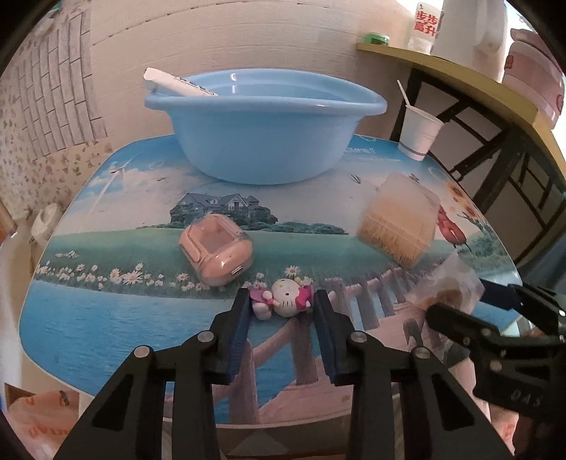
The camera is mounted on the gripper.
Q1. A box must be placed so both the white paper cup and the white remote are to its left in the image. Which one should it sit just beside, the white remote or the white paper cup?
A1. the white paper cup

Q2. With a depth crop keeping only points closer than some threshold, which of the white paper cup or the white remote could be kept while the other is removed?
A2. the white remote

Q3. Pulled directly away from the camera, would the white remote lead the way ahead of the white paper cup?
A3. no

